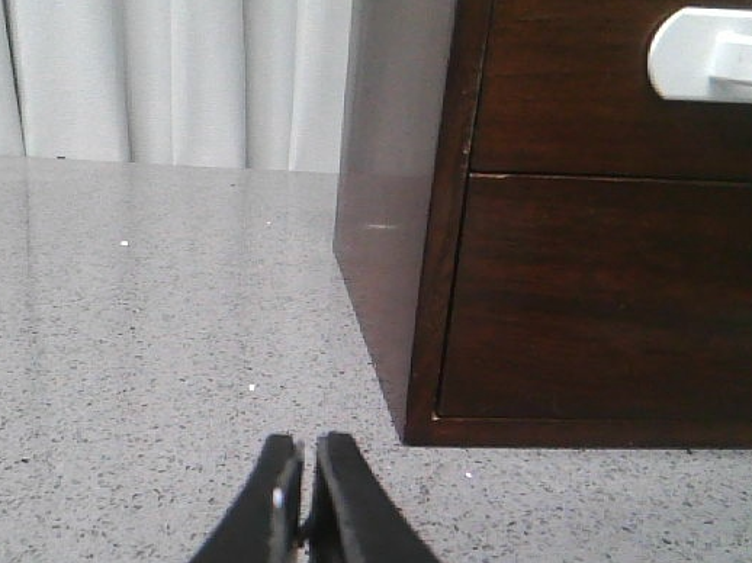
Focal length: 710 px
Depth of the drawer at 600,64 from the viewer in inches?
about 9.6 inches
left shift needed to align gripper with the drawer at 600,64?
no
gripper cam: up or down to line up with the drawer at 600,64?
up
